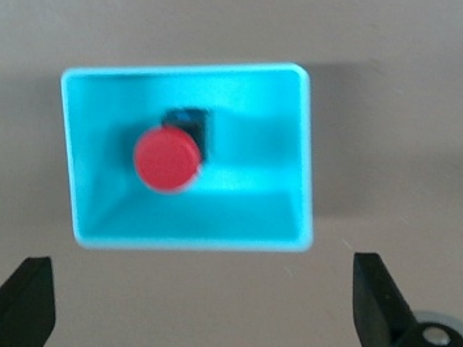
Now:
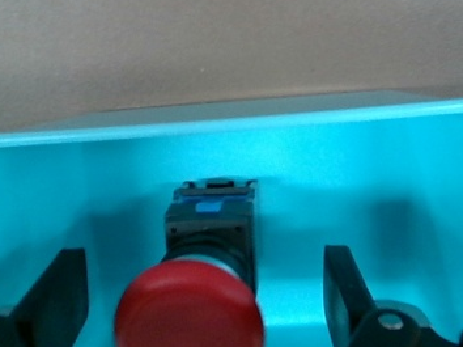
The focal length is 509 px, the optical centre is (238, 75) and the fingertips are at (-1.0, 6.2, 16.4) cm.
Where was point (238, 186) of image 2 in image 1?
[200, 109]
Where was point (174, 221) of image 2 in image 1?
[165, 119]
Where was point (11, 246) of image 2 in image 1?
[88, 131]
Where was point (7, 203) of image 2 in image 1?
[85, 108]
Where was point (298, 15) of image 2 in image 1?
[239, 19]
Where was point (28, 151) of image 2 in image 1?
[94, 82]
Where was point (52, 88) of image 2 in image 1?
[105, 52]
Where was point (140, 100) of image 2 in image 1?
[151, 60]
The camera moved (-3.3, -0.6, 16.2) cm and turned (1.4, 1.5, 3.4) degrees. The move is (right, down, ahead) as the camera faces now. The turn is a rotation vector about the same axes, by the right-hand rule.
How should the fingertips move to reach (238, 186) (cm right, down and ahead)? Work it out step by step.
In image 1: (200, 109)
Lens distortion: small
Corrected for the turn = (200, 109) rotated by (-1.4, -1.5, -3.4) degrees = (189, 124)
Parallax in y = 124 − 186 = -62 px
Pixels from centre = 124 − 75 = 49 px
Depth = (focal length × move down − pixels from centre × move ahead) ÷ parallax = (509 × (-0.6) − 49 × 16.2) ÷ (-62) = (-305.4 − 793.8) ÷ (-62) = -1099.2 ÷ (-62) = 17.7 cm
Right of the camera = (x − centre x) × depth ÷ focal length = (238 − 238) × 17.7 ÷ 509 = 0.0 cm
Down from the camera = (y − centre y) × depth ÷ focal length = (186 − 75) × 17.7 ÷ 509 = 3.9 cm
Offset = (right, down, depth) − fingertips = (0.0, 3.9, 17.7) − (-1.0, 6.2, 16.4) = (1.0, -2.3, 1.3) cm
Would closing now pinch that exact spot? no
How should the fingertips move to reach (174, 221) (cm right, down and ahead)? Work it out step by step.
In image 1: (165, 119)
Lens distortion: small
Corrected for the turn = (165, 119) rotated by (-1.4, -1.5, -3.4) degrees = (154, 136)
Parallax in y = 136 − 221 = -85 px
Pixels from centre = 136 − 75 = 61 px
Depth = (focal length × move down − pixels from centre × move ahead) ÷ parallax = (509 × (-0.6) − 61 × 16.2) ÷ (-85) = (-305.4 − 988.2) ÷ (-85) = -1293.6 ÷ (-85) = 15.2 cm
Right of the camera = (x − centre x) × depth ÷ focal length = (174 − 238) × 15.2 ÷ 509 = -1.9 cm
Down from the camera = (y − centre y) × depth ÷ focal length = (221 − 75) × 15.2 ÷ 509 = 4.4 cm
Offset = (right, down, depth) − fingertips = (-1.9, 4.4, 15.2) − (-1.0, 6.2, 16.4) = (-0.9, -1.8, -1.2) cm
Would closing now pinch that exact spot? no
